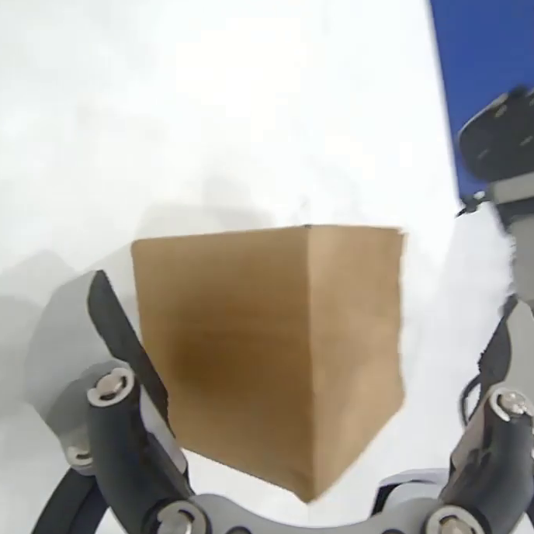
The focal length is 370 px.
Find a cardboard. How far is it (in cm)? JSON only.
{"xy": [272, 334], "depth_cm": 10.8}
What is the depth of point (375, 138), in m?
0.336
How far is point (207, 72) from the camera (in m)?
0.171
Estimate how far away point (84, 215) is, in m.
0.127
